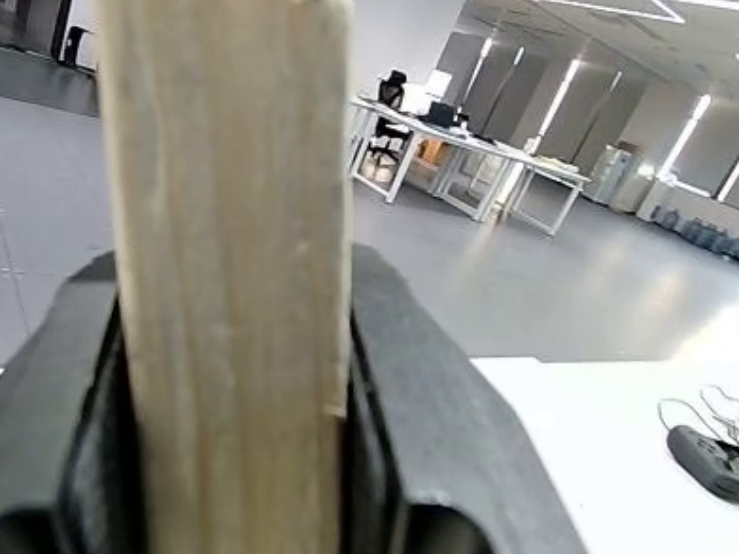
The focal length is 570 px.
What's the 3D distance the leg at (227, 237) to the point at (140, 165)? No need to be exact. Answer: 0.01 metres
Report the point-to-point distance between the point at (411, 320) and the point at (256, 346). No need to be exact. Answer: 0.02 metres
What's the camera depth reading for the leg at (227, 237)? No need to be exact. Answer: 0.06 metres
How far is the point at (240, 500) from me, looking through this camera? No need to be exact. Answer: 0.07 metres
